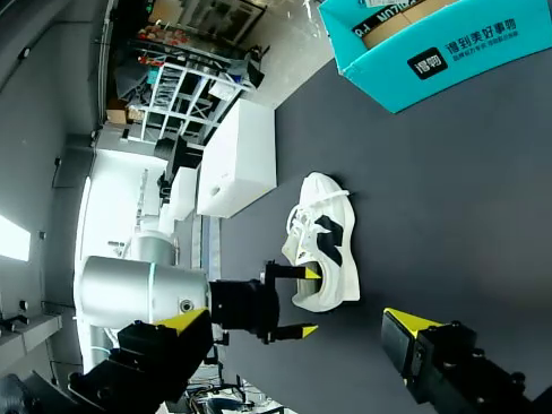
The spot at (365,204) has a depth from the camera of 43.6 centimeters.
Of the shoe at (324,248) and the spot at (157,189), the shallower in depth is the shoe at (324,248).
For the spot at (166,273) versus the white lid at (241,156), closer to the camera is the spot at (166,273).
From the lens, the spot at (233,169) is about 64.9 centimeters away.
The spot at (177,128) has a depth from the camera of 470.5 centimeters.
